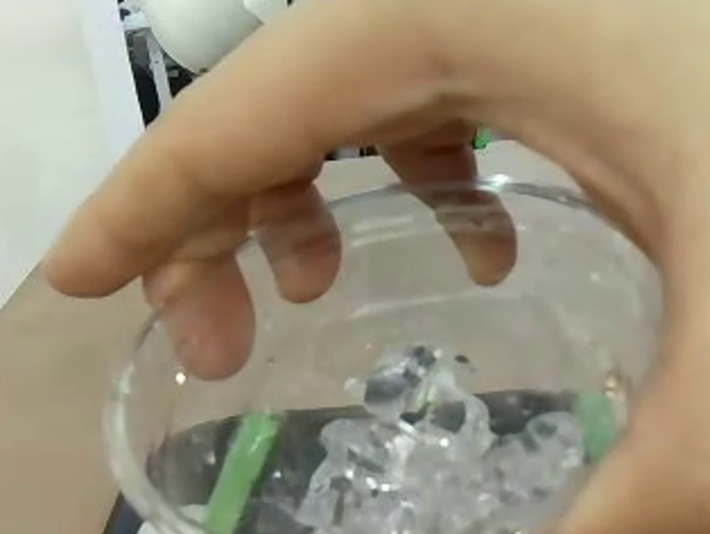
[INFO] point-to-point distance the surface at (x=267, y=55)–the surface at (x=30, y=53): 1.71 m
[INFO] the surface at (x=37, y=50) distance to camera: 1.62 m
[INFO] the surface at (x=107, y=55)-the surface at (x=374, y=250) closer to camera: The surface at (x=374, y=250)
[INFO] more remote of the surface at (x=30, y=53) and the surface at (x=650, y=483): The surface at (x=30, y=53)
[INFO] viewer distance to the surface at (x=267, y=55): 0.12 m
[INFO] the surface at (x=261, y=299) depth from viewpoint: 0.15 m
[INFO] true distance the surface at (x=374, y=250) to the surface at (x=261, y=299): 0.02 m
